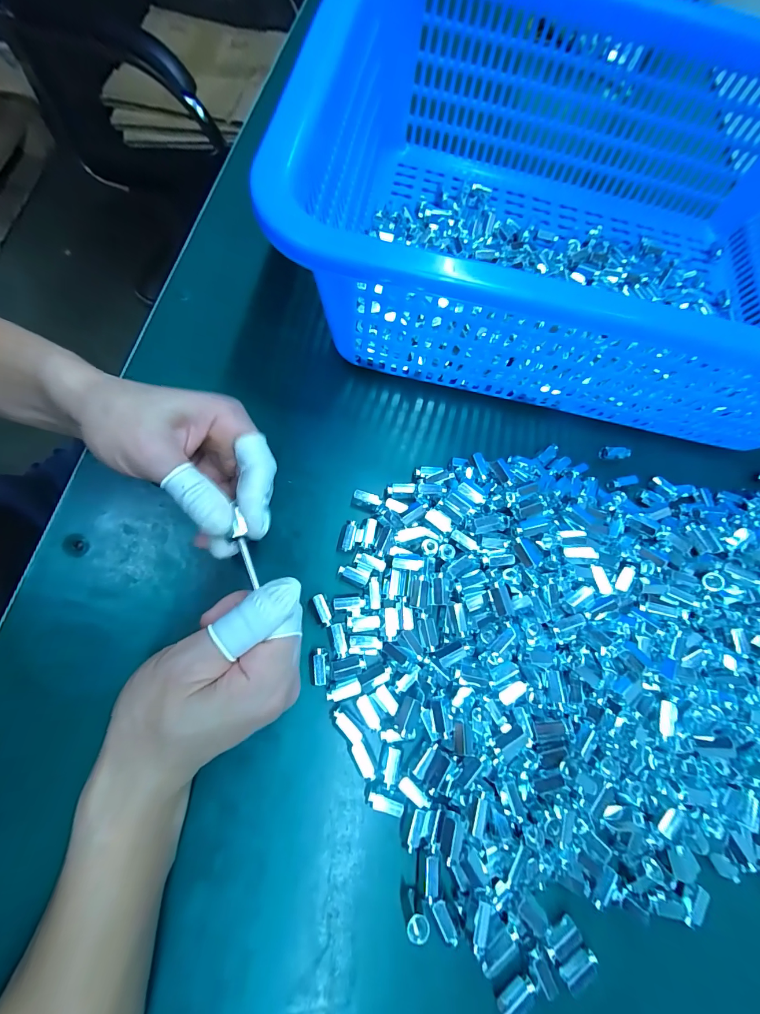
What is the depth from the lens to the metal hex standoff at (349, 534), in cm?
26.0
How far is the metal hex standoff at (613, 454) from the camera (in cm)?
30.7
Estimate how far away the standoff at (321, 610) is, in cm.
24.1
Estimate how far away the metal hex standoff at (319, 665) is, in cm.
23.0
